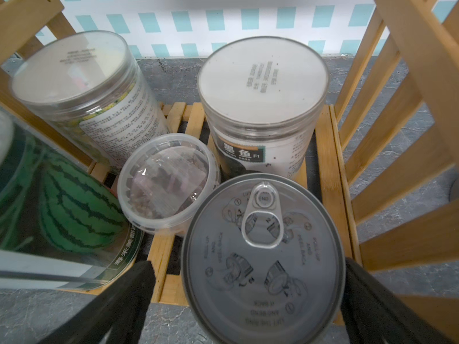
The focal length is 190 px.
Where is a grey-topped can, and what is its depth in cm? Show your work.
Pixel: (263, 252)
Edges: (181, 258), (344, 258)
Size in pixels = 344 - 181 = 163 px
Real size ≈ 7.6 cm
Depth = focal length · real size / size in pixels = 190 · 7.6 / 163 = 8.9 cm
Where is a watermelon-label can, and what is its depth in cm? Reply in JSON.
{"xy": [45, 202], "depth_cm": 9.7}
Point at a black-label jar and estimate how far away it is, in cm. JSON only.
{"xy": [263, 75], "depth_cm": 12.9}
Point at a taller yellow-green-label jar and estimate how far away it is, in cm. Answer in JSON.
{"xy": [73, 69], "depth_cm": 14.7}
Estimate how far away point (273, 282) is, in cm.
8.7
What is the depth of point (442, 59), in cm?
8.8
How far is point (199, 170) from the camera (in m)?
0.14
